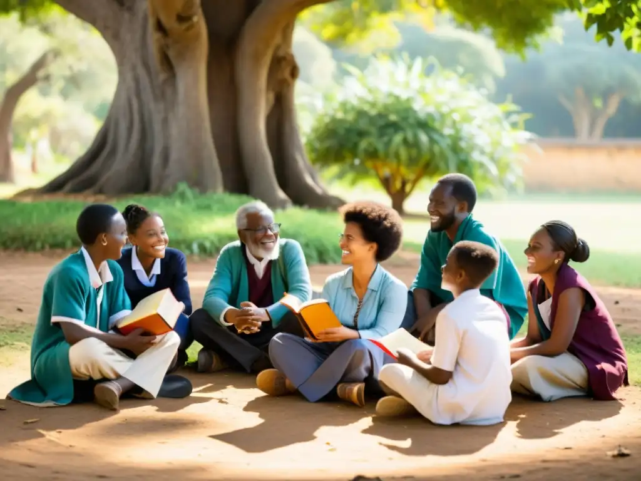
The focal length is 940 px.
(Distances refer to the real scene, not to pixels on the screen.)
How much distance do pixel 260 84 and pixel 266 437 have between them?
11155 millimetres

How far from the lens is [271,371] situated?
210 inches

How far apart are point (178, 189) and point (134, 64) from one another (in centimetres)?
251

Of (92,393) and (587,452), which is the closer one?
(587,452)

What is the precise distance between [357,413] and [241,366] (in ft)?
4.11

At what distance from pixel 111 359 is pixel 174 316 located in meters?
0.40

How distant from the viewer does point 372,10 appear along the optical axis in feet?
70.7

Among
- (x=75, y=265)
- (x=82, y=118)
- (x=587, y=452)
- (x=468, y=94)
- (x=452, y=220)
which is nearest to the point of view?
(x=587, y=452)

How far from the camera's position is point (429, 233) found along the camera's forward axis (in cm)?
607

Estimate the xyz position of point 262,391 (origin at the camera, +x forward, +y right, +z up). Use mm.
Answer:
(5445, -335, -872)

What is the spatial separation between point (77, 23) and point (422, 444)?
97.2 feet

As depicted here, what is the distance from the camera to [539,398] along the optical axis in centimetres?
521

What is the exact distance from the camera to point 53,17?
3105 centimetres

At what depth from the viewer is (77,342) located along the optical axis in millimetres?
4891

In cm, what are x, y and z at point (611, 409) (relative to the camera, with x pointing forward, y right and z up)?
(498, 154, -89)

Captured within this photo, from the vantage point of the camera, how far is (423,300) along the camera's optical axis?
5.98 m

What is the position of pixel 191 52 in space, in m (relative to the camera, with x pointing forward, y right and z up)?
(14.01, -1.93, 2.80)

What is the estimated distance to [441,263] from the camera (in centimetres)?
602

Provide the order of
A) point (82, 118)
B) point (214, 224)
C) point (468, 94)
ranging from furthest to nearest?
point (82, 118) → point (468, 94) → point (214, 224)

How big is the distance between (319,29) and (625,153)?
47.2 ft

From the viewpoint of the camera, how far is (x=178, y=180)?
14.2m

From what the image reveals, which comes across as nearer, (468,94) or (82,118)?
(468,94)

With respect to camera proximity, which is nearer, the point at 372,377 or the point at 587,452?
the point at 587,452
